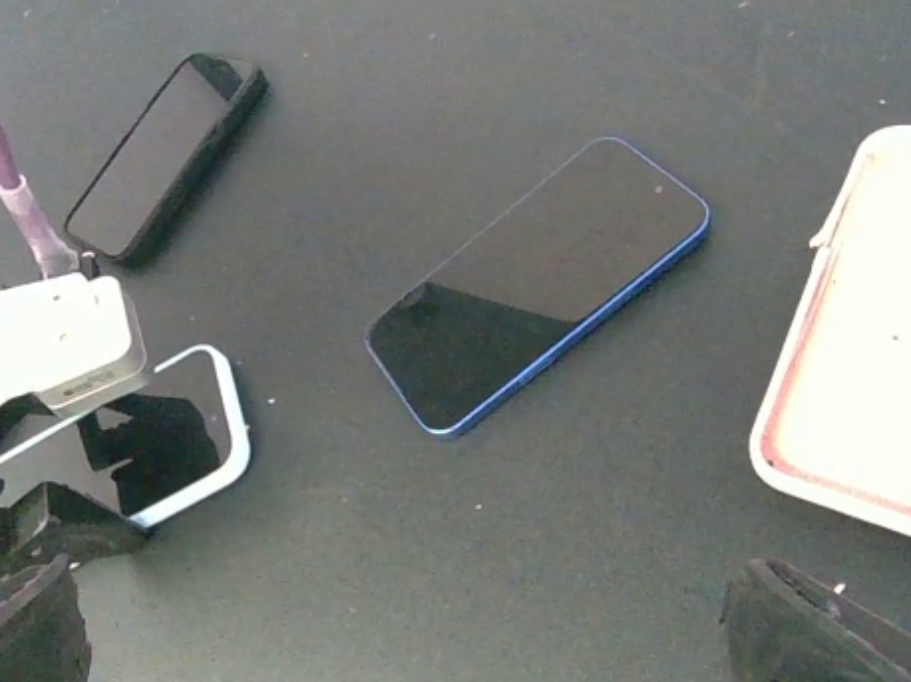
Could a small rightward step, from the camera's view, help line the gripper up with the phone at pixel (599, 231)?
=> yes
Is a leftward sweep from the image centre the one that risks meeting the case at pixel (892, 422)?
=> no
